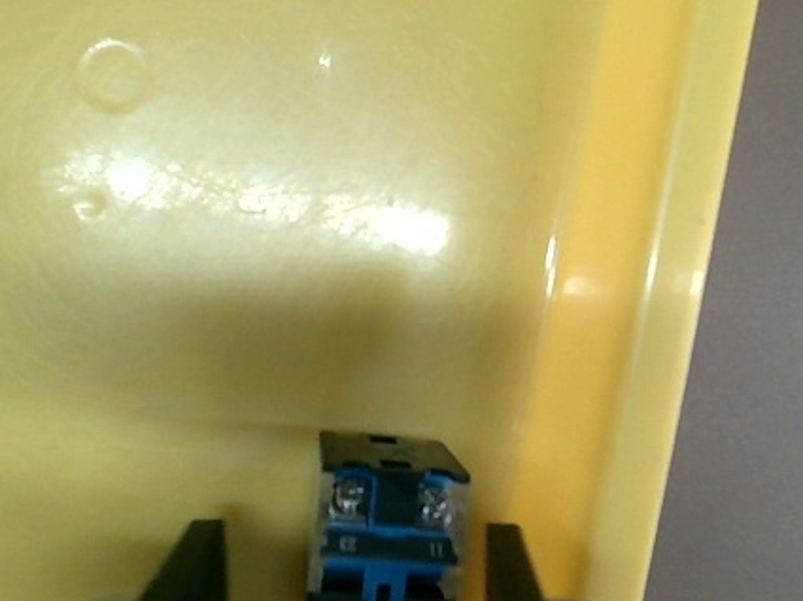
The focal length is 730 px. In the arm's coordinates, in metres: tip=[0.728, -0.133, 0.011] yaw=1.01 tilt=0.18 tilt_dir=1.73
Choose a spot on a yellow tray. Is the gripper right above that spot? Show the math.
Yellow tray: pixel (210, 152)
Spot straight below the gripper: (359, 562)
Error right in the image: about -0.033 m
Error up in the image: about 0.094 m
Image right, in the arm's axes = (cos(yaw), sin(yaw)) = (cos(1.01), sin(1.01)) = (0.532, 0.847)
Image up, in the arm's axes = (-sin(yaw), cos(yaw)) = (-0.847, 0.532)
Move = error right * image right + error up * image up = -0.033 * (0.532, 0.847) + 0.094 * (-0.847, 0.532) = (-0.097, 0.022) m
Goal = tip + move = (0.728, -0.133) + (-0.097, 0.022) = (0.631, -0.111) m
Distance to move = sqrt((-0.097)^2 + 0.022^2) = 0.099 m
Lined up (within 0.02 m)? 0.099 >= 0.02, so no
